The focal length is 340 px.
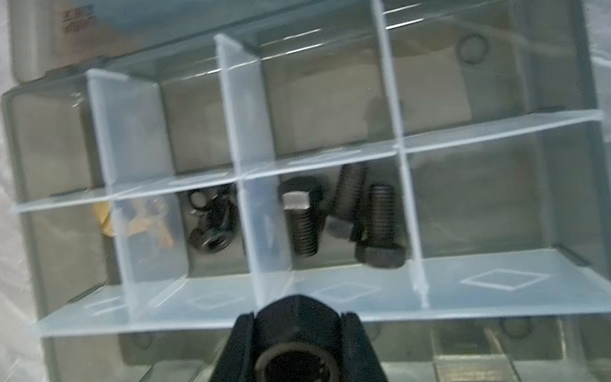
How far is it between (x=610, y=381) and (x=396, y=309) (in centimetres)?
9.8

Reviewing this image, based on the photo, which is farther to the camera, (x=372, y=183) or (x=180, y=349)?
(x=180, y=349)

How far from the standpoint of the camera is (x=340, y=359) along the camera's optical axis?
8.0cm

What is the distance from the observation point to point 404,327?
0.700ft

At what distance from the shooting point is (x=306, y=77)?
195 millimetres

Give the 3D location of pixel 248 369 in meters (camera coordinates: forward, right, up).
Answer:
(0.076, -0.012, -0.034)

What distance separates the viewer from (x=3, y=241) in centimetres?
27.4

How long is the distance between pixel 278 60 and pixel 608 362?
207mm

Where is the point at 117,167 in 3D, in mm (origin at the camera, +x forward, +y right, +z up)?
(177, -100, 13)

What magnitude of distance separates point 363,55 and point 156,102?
135 mm

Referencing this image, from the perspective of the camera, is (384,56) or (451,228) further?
(451,228)

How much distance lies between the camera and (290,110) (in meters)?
0.201

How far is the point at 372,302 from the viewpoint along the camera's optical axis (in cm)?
16.1

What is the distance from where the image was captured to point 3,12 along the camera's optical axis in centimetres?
23.6

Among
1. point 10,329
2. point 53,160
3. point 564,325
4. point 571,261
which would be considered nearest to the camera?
point 571,261

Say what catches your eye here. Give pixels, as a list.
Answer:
- clear divider (260,212)

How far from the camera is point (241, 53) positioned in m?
0.169

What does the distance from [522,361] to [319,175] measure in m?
0.145
